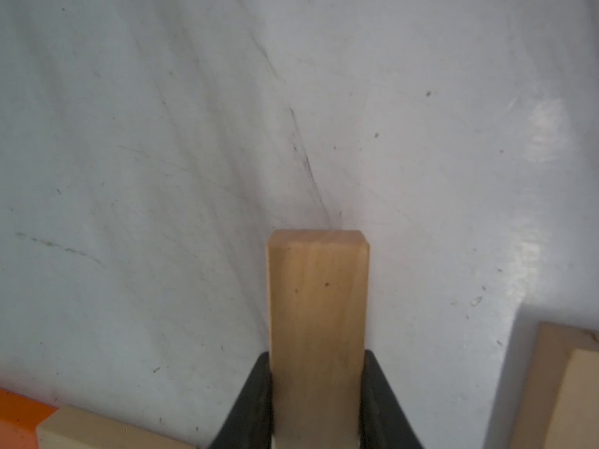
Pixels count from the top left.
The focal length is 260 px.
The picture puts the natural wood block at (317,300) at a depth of three inches.
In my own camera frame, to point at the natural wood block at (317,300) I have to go up.
